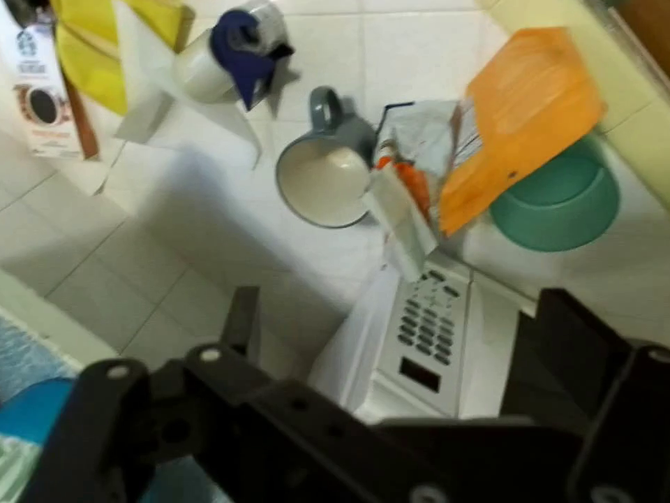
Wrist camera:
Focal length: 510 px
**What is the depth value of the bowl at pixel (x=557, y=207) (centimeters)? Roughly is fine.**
I'd say 45 cm.

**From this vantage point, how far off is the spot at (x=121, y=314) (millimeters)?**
Estimated at 661 mm.

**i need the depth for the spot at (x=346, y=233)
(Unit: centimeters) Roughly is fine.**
That's 64 cm.

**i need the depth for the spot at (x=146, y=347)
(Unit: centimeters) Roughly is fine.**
Approximately 66 cm.

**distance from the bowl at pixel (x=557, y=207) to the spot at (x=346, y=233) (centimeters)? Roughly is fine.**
They're about 26 cm apart.

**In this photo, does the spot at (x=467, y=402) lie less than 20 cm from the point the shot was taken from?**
No.

